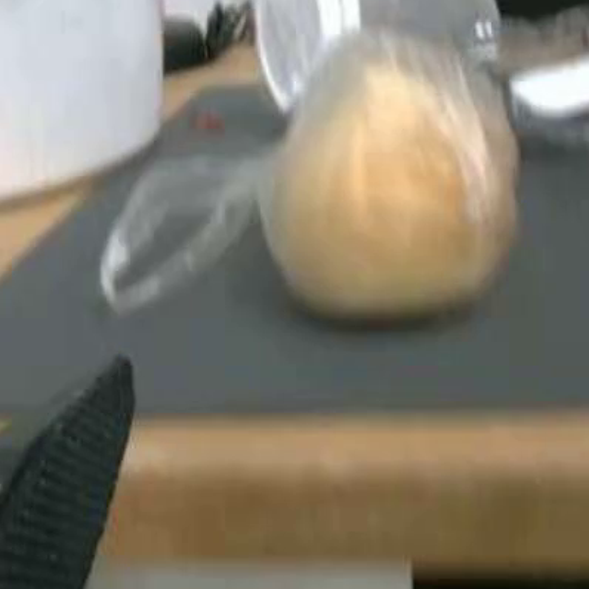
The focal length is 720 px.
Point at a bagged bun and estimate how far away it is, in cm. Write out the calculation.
Pixel: (389, 191)
Endpoints: (285, 141), (512, 235)
Size in the image = sqrt((512 - 285)**2 + (235 - 141)**2) = 246 px
True size ~ 7.5 cm
Distance = focal length * true size / size in the image = 720 * 7.5 / 246 = 22.0 cm
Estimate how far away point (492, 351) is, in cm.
21.3
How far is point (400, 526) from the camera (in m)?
0.174
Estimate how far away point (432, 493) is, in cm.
17.2
